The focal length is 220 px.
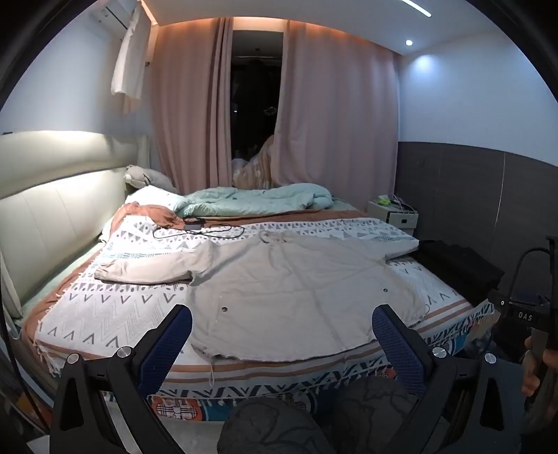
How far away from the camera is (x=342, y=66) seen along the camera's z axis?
1542 mm

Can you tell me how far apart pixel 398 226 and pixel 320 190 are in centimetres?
83.3

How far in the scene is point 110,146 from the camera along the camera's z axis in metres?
1.019

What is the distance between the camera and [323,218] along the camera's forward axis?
1345 millimetres

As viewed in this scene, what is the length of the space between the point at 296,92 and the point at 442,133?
4.665 ft

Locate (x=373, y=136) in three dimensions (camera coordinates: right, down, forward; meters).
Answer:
(0.953, -1.075, 1.847)

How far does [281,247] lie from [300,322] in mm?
460

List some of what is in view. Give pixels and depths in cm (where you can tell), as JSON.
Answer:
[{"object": "patterned blanket", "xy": [115, 307], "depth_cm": 45.9}, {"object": "black cable", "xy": [208, 233]}, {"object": "mint duvet", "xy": [255, 202], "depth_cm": 153.2}, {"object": "beige garment", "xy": [296, 290], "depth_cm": 60.8}, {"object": "bed", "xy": [244, 365], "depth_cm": 36.2}]

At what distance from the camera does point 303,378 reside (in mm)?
392

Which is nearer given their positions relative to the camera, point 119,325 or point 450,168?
point 119,325

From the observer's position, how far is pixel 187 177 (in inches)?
69.70

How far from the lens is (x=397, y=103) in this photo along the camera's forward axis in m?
1.769

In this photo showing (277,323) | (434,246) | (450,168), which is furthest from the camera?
(450,168)

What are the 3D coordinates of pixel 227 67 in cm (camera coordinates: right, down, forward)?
(-46.7, -154.8, 140.1)

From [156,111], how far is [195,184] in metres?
0.839

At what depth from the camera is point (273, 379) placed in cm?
37.5

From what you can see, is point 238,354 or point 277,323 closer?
point 238,354

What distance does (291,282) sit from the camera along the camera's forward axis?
0.652 meters
